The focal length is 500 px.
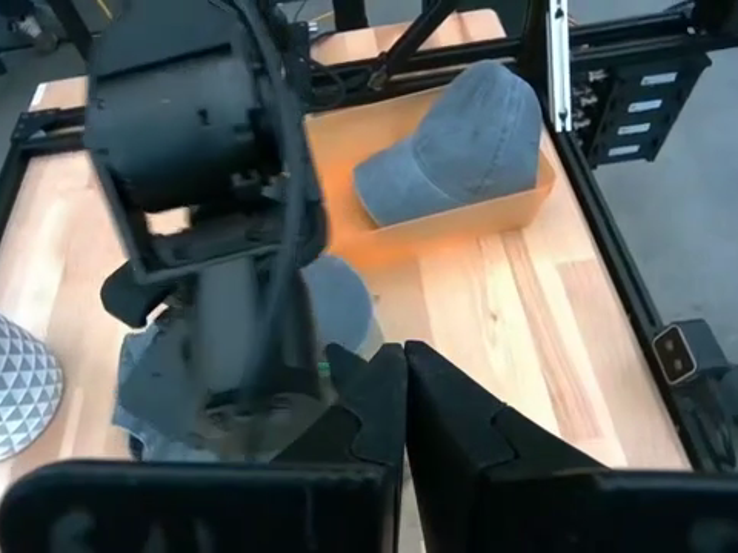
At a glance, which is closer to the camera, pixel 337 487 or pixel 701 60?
pixel 337 487

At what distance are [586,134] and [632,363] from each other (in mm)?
449

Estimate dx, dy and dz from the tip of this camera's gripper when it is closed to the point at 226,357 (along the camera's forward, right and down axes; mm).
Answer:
(77, -59, 10)

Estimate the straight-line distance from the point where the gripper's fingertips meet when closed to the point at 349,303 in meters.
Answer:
0.35

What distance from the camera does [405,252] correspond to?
0.56m

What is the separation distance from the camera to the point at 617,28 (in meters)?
0.70

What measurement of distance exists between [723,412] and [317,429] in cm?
44.9

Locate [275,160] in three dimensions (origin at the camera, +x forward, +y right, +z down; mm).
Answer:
(207, -39, -48)

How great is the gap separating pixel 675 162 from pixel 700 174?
3.25 inches

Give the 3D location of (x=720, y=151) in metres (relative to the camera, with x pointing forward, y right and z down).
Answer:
(1.688, 1.158, -0.414)

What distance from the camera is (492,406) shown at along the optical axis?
7.5 centimetres

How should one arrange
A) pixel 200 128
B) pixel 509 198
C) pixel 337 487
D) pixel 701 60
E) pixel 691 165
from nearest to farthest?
pixel 337 487
pixel 200 128
pixel 509 198
pixel 701 60
pixel 691 165

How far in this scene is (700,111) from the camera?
179.9 cm

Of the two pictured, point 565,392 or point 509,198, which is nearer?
point 565,392

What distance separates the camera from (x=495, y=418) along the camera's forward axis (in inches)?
2.79

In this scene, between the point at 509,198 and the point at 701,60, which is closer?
the point at 509,198

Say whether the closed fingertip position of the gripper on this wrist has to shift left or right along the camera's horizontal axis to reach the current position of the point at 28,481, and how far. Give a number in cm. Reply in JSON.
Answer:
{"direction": "left", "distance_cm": 2.9}

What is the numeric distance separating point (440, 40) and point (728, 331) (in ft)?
3.76

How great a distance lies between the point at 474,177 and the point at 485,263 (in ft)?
0.30

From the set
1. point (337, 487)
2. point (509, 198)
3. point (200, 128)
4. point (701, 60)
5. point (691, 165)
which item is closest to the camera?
point (337, 487)

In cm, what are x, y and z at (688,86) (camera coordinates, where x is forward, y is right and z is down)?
(72.8, 45.4, -27.1)

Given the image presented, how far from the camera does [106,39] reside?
194mm

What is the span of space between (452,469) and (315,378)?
14.4 centimetres

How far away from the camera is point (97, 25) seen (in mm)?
2321

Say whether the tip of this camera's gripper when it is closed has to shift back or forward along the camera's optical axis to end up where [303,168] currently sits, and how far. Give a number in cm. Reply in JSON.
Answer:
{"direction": "forward", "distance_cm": 9.8}

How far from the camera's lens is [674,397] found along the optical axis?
1.450ft

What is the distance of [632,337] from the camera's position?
0.49m
